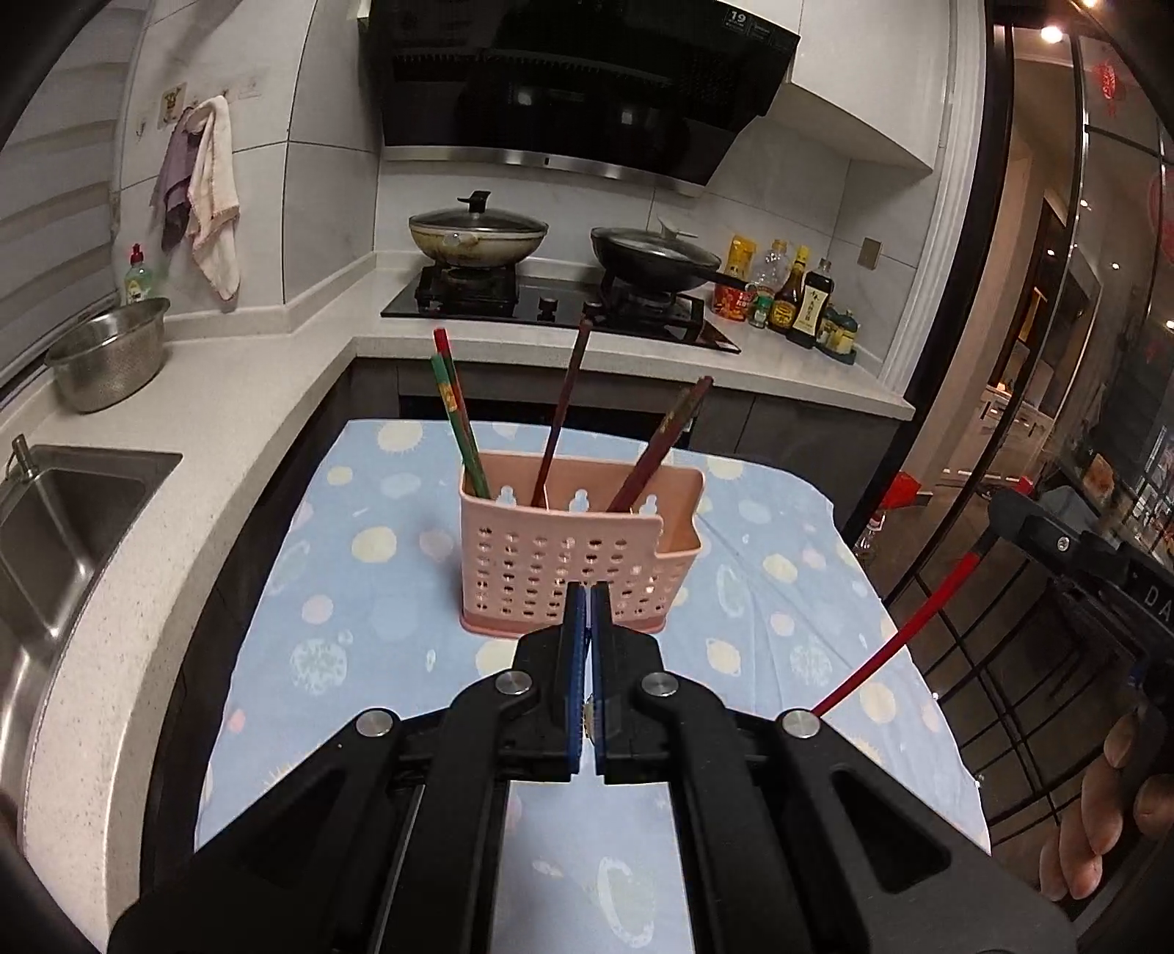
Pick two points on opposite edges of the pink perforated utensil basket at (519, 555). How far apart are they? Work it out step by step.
True size ≈ 17.6 cm
Edges: (462, 542), (698, 553)
Apparent size = √((698 − 462)² + (553 − 542)²) = 236 px
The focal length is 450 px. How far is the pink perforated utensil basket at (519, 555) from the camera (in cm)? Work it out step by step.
Distance = focal length × true size ÷ apparent size = 450 × 17.6 ÷ 236 = 33.6 cm
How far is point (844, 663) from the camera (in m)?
0.39
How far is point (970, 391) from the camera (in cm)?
170.6
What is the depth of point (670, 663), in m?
0.37
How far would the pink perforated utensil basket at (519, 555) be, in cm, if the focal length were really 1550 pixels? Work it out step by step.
Distance = focal length × true size ÷ apparent size = 1550 × 17.6 ÷ 236 = 115.6 cm
